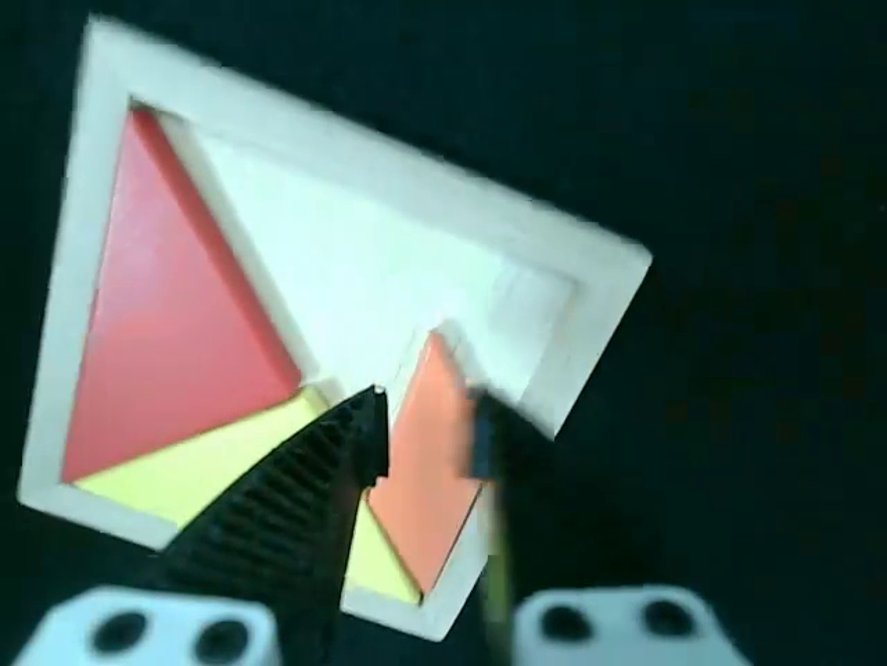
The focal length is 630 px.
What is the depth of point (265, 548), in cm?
8.8
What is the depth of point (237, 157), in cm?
13.9
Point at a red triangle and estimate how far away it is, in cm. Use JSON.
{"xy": [168, 307], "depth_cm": 15.1}
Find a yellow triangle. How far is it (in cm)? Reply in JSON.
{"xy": [223, 450], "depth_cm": 16.4}
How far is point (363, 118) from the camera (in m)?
0.134
